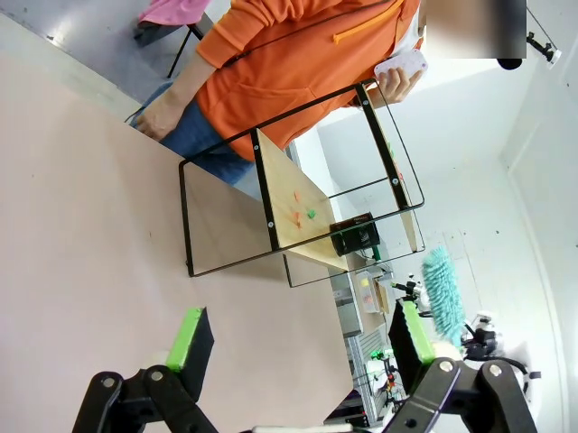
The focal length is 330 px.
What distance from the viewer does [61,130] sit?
13.26 inches

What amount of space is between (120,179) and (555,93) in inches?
145.19

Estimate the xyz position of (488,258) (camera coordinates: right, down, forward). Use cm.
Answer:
(221.3, 29.2, 329.3)

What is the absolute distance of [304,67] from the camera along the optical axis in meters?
0.590

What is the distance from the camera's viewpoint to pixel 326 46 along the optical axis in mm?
565

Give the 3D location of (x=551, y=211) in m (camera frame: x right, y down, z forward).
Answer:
(2.872, -0.242, 2.862)

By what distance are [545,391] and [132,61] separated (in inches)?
185.02

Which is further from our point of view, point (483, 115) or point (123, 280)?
point (483, 115)

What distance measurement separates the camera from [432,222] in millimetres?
3637

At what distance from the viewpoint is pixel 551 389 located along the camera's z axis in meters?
2.509

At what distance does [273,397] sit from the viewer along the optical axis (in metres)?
0.612

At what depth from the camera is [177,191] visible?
0.558 meters

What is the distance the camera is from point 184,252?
521mm

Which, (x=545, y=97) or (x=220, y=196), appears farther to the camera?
(x=545, y=97)

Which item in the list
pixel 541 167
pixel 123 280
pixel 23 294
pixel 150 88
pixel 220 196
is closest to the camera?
pixel 23 294

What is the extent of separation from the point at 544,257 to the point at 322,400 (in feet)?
11.827

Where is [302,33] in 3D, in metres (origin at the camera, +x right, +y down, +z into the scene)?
(0.015, -0.385, 0.549)

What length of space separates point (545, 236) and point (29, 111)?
4230 mm

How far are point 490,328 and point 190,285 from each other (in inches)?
35.05

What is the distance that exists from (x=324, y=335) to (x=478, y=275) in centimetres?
296.7

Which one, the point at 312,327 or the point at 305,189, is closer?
the point at 305,189

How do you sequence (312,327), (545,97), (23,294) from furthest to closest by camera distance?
(545,97), (312,327), (23,294)

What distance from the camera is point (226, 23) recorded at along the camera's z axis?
499mm
